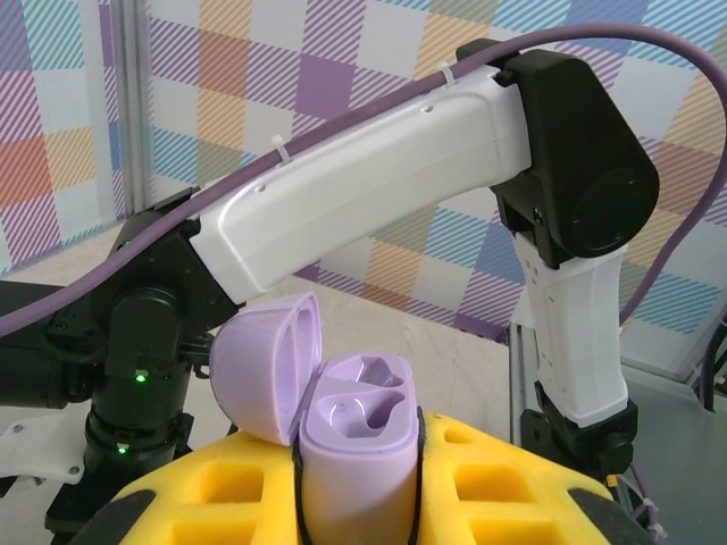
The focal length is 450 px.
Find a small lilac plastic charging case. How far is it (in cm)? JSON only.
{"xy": [352, 405], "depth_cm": 8.2}
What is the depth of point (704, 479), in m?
0.550
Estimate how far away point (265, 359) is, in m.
0.068
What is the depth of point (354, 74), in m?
0.670
